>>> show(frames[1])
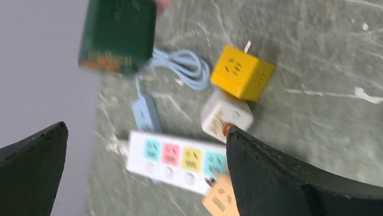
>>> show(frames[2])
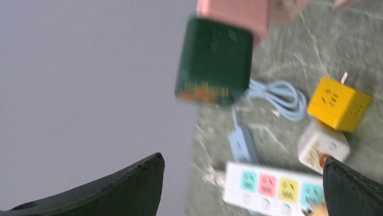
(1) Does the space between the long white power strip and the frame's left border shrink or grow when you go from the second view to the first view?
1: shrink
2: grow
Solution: 1: shrink
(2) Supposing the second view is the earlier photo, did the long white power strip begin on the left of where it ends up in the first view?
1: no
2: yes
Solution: 1: no
